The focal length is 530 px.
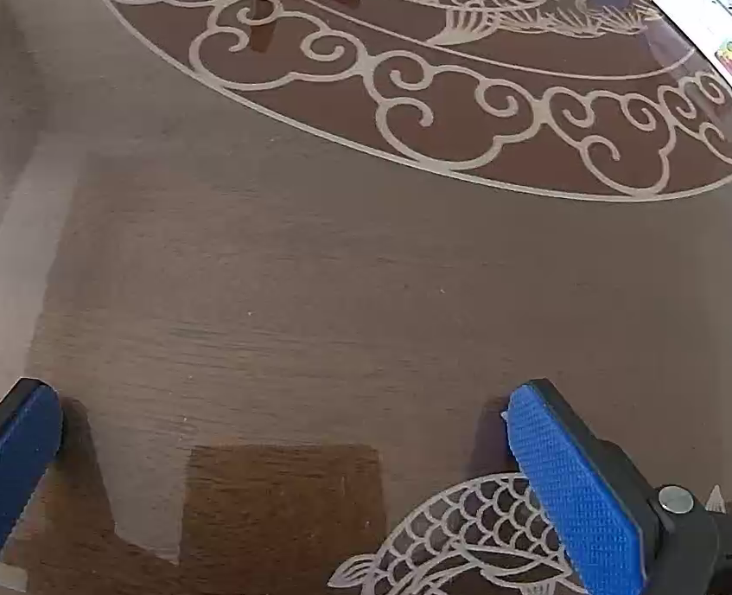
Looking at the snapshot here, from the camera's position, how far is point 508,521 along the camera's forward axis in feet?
0.374

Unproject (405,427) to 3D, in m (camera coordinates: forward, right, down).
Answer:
(0.119, 0.009, 0.029)

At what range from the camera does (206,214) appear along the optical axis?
131 mm

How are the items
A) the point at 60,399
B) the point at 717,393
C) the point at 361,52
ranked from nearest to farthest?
the point at 60,399 < the point at 717,393 < the point at 361,52

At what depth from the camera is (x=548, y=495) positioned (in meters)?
0.099

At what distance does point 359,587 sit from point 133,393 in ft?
0.220

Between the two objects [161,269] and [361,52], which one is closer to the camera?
[161,269]

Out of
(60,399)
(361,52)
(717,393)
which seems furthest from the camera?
(361,52)

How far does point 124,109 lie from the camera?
0.139 meters

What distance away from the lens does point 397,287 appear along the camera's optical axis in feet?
0.428

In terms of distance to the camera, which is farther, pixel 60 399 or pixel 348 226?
pixel 348 226

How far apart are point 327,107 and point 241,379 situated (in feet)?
0.268

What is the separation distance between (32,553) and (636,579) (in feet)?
0.391

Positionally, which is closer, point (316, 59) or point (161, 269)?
point (161, 269)

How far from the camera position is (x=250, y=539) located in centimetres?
10.5

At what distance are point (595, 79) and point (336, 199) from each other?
111mm

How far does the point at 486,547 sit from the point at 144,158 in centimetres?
13.2

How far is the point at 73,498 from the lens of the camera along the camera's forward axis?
0.101m

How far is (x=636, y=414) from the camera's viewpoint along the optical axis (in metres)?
0.127

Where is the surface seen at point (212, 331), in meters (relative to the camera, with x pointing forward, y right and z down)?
(0.120, -0.035, 0.008)

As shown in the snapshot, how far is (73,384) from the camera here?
0.110 metres

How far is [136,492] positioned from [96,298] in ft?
0.158

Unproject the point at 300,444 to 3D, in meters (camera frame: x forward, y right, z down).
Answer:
(0.114, -0.014, 0.033)
